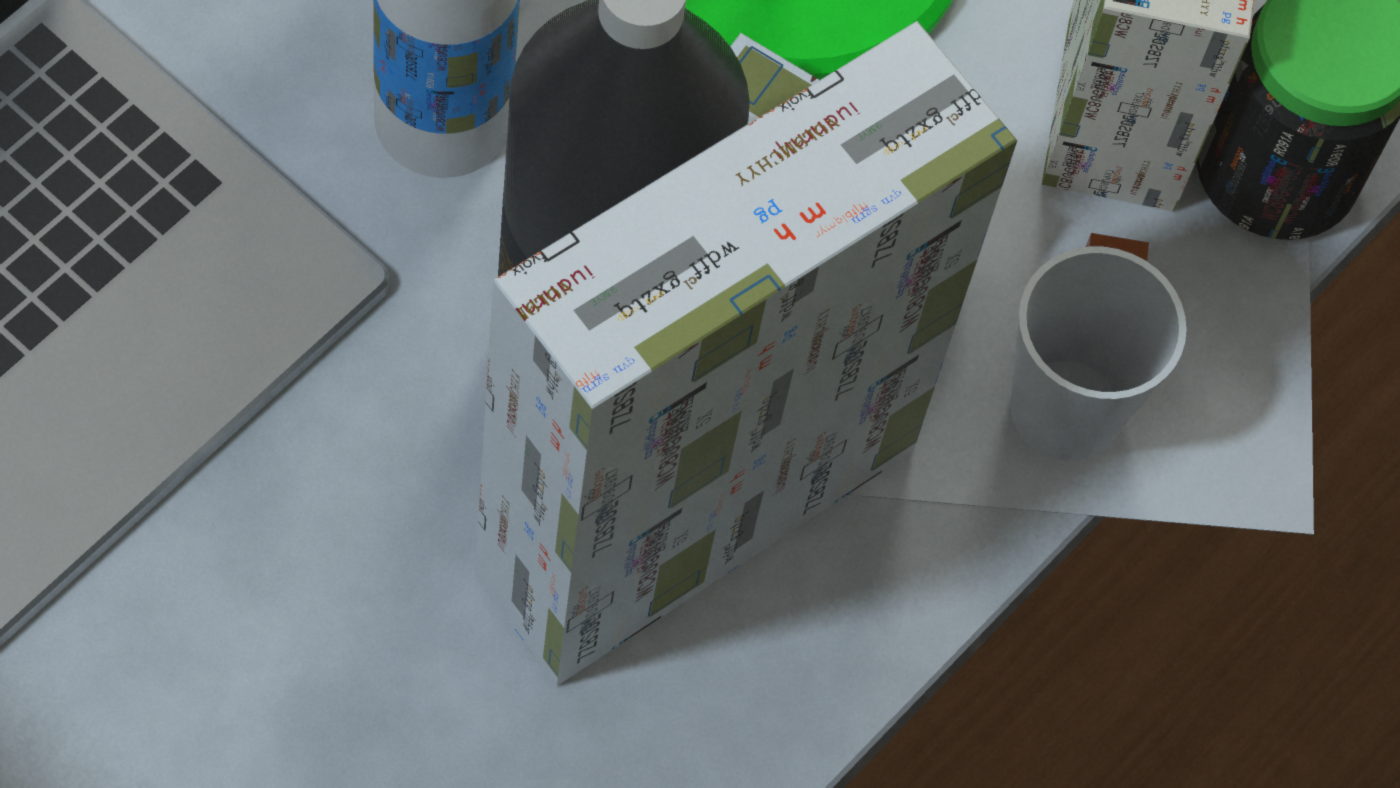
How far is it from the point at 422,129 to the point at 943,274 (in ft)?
0.92

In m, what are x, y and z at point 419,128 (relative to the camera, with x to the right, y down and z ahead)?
(-0.119, -0.112, 1.514)

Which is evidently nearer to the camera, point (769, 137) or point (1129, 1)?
point (769, 137)

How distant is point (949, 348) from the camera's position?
1536mm

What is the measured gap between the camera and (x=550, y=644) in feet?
4.69

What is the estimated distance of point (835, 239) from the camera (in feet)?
4.07

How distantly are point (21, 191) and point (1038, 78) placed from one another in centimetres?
44.9

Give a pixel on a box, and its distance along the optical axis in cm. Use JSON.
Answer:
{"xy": [729, 348], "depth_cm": 124.8}

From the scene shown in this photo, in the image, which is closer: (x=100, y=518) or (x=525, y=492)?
(x=525, y=492)

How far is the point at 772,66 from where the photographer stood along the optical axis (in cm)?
150.2

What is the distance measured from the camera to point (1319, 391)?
234.4 centimetres

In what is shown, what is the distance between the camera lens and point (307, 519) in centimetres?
148.1

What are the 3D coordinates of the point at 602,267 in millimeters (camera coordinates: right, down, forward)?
(-33, -43, 1229)

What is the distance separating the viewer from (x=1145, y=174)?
154.7 cm

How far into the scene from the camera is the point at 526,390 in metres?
1.26

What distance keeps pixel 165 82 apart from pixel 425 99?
0.427 feet

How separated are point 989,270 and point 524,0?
240mm
